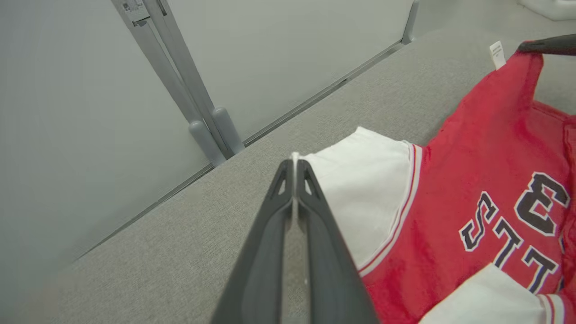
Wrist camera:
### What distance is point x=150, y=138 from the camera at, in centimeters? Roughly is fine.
Relative to the camera, point x=150, y=138 sits at a depth of 50 centimeters.

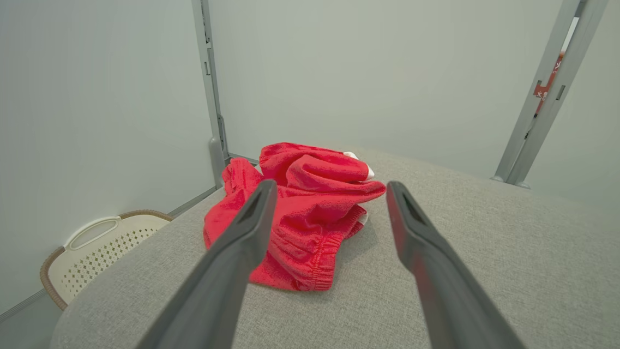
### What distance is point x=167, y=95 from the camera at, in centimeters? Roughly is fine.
Relative to the camera, point x=167, y=95 sits at a depth of 67 centimeters.

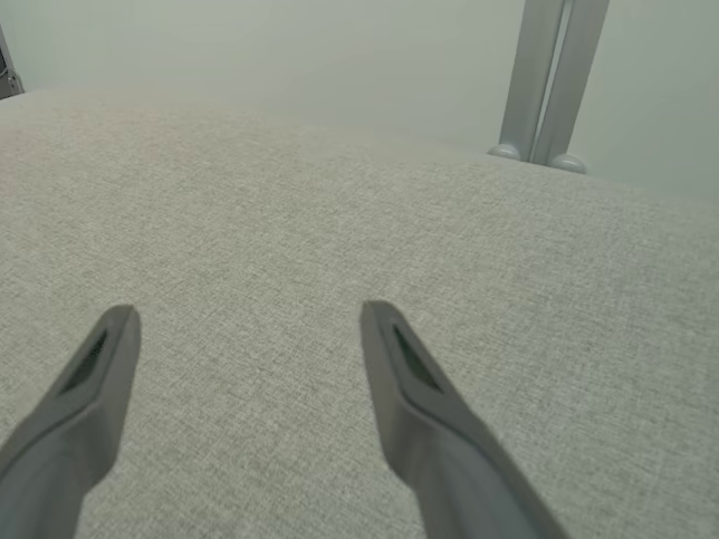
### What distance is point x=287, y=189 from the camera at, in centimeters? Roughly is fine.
Relative to the camera, point x=287, y=189 sits at a depth of 32 centimeters.

